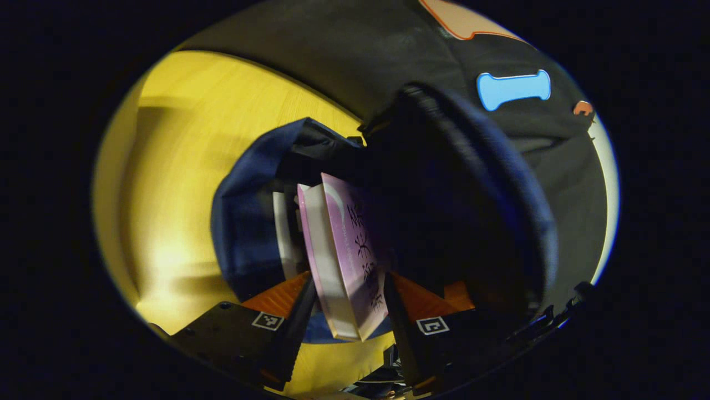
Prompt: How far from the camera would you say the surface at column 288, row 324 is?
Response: 6.4cm

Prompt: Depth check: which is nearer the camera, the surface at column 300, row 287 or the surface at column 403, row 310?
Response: the surface at column 403, row 310

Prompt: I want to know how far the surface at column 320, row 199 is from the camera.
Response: 12.6cm

